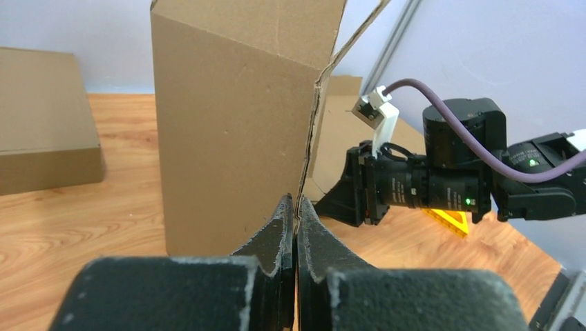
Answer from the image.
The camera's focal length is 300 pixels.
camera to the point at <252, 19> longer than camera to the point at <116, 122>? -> Nope.
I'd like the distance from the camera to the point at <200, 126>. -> 20.1 cm.
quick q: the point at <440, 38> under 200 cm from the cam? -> Yep.
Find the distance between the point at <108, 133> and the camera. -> 48.0 cm.
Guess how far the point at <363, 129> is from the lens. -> 80.6 cm.
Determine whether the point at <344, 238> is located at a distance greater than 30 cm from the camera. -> Yep.
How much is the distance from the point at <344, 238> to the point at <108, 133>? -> 41.8 cm.
